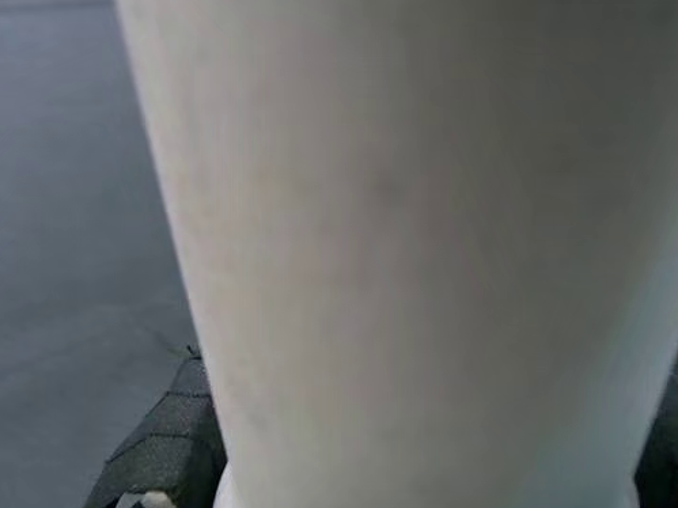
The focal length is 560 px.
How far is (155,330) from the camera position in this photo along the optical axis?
16.4 cm

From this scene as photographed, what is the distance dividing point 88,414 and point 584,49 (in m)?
0.144

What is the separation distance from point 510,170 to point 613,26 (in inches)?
0.46

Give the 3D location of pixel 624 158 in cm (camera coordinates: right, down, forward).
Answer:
(2.3, -0.8, 4.3)

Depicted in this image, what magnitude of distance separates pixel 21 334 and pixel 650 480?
0.159m

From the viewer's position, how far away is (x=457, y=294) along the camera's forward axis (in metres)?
0.046

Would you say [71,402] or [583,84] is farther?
[71,402]

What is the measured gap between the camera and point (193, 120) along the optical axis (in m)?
0.048

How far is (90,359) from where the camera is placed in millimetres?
155

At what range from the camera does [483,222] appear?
0.043 metres

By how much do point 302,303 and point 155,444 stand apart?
32 mm

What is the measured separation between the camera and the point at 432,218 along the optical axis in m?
0.043

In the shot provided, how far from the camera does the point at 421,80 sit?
39 mm

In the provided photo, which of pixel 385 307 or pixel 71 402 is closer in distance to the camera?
pixel 385 307

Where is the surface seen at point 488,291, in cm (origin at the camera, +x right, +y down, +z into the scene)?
(1.2, 0.3, 4.6)

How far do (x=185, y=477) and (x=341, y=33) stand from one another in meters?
0.051

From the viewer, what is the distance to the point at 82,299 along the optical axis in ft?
0.555

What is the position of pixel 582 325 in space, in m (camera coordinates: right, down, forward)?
(0.022, 0.007, 0.050)

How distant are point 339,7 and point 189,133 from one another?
1.7cm

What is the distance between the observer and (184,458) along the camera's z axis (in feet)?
0.214
